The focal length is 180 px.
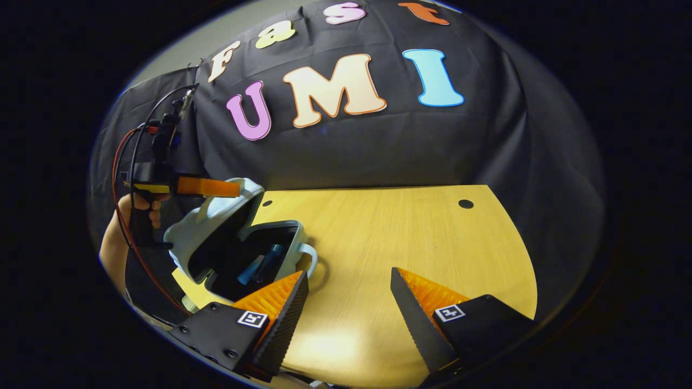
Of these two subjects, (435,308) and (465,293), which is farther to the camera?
(465,293)

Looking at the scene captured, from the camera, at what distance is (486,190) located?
566 millimetres

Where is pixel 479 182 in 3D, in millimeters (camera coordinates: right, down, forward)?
(616, -84, 622)

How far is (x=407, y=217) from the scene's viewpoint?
544mm

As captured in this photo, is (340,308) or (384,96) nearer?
(340,308)

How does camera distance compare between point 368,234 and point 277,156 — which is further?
point 277,156

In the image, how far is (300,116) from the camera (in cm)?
63.6

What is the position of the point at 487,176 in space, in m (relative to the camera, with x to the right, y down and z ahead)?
(0.650, -0.115, 0.592)

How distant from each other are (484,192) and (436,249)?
418mm

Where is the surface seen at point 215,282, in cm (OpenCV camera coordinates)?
(-36.7, 26.6, 32.8)

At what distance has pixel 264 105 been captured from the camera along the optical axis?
0.612m

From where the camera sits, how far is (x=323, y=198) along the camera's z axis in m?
0.757

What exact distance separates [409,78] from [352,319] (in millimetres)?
853

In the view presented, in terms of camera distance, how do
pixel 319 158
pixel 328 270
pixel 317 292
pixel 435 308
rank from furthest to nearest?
1. pixel 319 158
2. pixel 328 270
3. pixel 317 292
4. pixel 435 308

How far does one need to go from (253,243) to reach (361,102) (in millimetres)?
704

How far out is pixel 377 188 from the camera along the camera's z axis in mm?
749

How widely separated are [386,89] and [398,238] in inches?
23.61

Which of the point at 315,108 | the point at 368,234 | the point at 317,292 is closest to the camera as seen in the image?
the point at 317,292

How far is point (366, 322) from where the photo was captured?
264 mm

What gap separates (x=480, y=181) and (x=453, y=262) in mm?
514

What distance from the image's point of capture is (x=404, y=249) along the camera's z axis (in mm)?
429

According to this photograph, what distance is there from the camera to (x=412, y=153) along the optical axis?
0.634m

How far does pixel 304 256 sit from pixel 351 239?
150 mm
